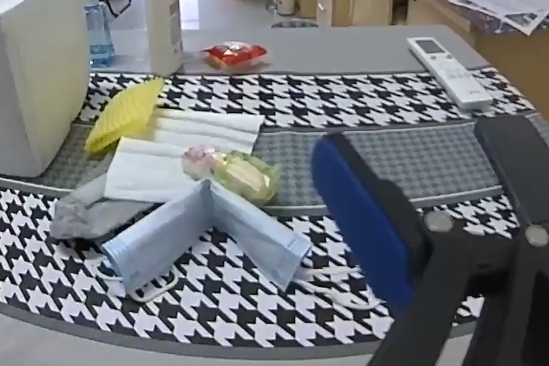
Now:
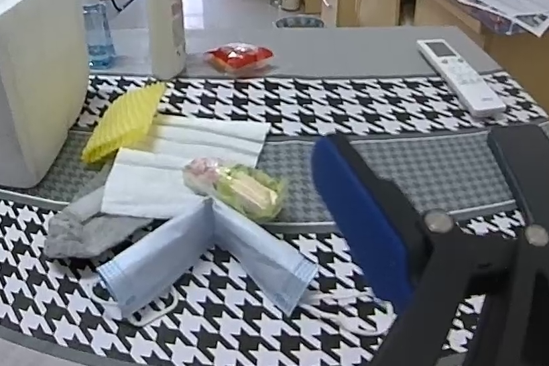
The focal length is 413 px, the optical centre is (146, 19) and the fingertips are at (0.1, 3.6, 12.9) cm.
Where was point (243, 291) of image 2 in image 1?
[240, 269]
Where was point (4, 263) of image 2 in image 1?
[11, 246]
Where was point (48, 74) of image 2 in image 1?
[53, 68]
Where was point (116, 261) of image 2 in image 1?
[120, 238]
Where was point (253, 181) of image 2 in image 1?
[248, 166]
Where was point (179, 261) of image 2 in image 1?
[180, 240]
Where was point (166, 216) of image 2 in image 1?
[166, 199]
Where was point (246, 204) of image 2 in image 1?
[241, 187]
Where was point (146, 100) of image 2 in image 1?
[145, 95]
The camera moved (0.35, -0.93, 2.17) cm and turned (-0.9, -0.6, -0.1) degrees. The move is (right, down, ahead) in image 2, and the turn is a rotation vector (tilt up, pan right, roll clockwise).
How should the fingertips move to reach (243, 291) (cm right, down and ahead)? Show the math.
Same point in image 1: (240, 269)
Lens distortion: too large to triangulate
Depth by eye ≈ 21.9 cm
Right of the camera ≈ 6.3 cm
Down from the camera ≈ 17.6 cm
Offset = (right, down, depth) - fingertips = (6.3, 17.6, 21.9) - (0.1, 3.6, 12.9) = (6.2, 14.0, 9.0) cm
If I closed now, would that point be between the fingertips? no
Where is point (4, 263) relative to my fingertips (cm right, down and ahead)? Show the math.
Same point in image 1: (11, 246)
Lens distortion: too large to triangulate
Depth by eye ≈ 25.4 cm
Right of the camera ≈ -10.5 cm
Down from the camera ≈ 18.1 cm
Offset = (right, down, depth) - fingertips = (-10.5, 18.1, 25.4) - (0.1, 3.6, 12.9) = (-10.6, 14.5, 12.5) cm
If I closed now, would that point be between the fingertips? no
